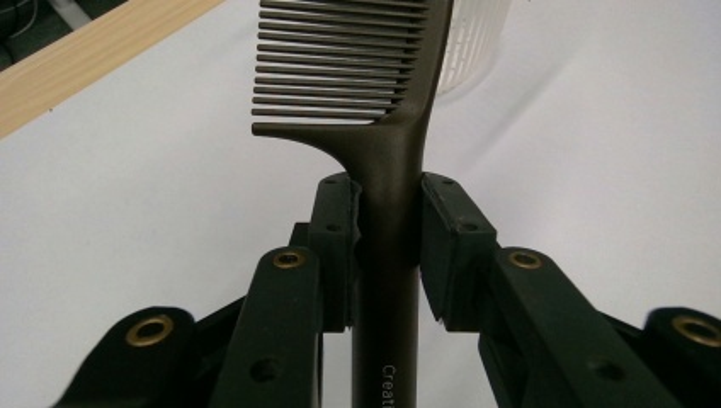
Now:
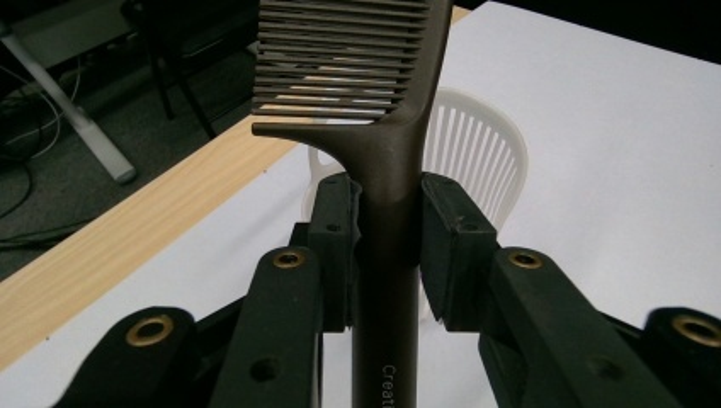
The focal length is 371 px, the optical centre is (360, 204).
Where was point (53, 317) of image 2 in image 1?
[54, 103]
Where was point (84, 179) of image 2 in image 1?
hidden
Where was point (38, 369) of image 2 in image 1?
[45, 132]
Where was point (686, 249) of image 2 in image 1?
[698, 48]
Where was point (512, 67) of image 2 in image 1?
out of view
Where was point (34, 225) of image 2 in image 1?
hidden
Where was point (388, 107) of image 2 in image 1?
moved
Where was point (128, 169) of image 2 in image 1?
hidden
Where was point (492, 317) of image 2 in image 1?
on the gripper
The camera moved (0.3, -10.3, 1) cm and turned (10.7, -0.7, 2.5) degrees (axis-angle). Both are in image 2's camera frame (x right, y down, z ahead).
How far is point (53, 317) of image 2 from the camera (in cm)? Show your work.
Match in image 1: (54, 103)
Lens distortion: small
Corrected for the turn = (54, 103) rotated by (-10.7, 0.7, -2.5) degrees = (68, 188)
Parallax in y = 188 - 317 = -129 px
Pixels from centre = 188 - 204 = -16 px
Depth = (focal length * move down - pixels from centre * move ahead) / parallax = (371 * (-10.3) - (-16) * 1) / (-129) = (-3821.3 - (-16)) / (-129) = -3805.3 / (-129) = 29.5 cm
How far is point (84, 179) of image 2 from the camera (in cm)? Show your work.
Match in image 1: hidden, so can't triangulate
Depth ~ 124.5 cm
